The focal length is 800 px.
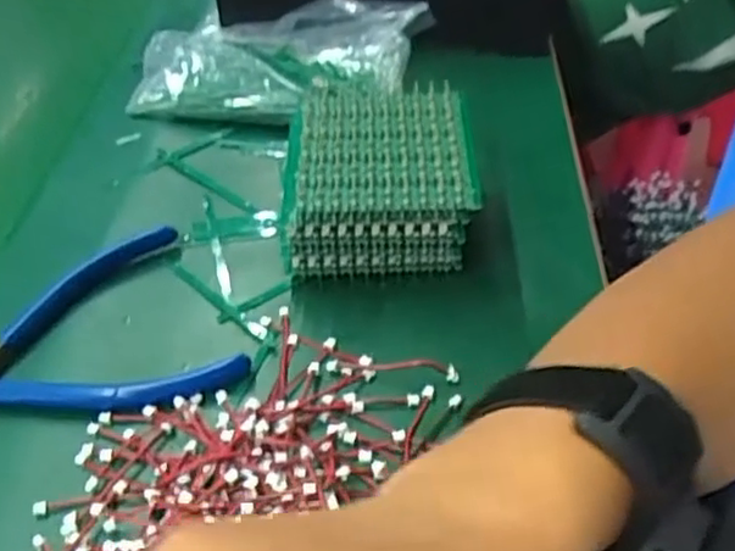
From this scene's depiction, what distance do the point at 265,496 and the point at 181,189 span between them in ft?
0.797

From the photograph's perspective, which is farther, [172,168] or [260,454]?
[172,168]

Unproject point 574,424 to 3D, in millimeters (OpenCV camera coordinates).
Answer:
(55, 40, 215)

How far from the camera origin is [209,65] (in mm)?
495

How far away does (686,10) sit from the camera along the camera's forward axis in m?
0.995

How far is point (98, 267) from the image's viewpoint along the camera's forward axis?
0.383 metres

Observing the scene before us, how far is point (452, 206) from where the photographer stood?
34.4 cm

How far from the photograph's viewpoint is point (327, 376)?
338 mm

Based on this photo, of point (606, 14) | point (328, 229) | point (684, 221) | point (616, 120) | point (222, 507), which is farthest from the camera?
point (616, 120)

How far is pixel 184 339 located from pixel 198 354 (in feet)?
0.035

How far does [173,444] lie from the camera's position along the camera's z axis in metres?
0.320

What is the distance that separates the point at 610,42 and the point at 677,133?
24.6cm

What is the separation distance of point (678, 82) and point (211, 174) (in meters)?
0.790

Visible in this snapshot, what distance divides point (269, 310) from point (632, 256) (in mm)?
472

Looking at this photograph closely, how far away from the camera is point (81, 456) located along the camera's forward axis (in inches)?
12.21

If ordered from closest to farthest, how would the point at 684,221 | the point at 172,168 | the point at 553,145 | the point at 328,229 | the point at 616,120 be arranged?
the point at 328,229, the point at 172,168, the point at 553,145, the point at 684,221, the point at 616,120

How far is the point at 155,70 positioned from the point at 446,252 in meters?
0.274

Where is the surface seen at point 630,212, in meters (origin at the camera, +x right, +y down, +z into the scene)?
(0.259, -0.062, 0.797)

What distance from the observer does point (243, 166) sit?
0.466 m

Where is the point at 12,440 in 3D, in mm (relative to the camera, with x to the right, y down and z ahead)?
(-146, 68, 321)

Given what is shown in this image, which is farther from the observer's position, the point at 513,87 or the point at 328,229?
the point at 513,87

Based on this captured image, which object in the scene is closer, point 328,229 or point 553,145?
point 328,229

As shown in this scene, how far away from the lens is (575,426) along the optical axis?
21.5cm
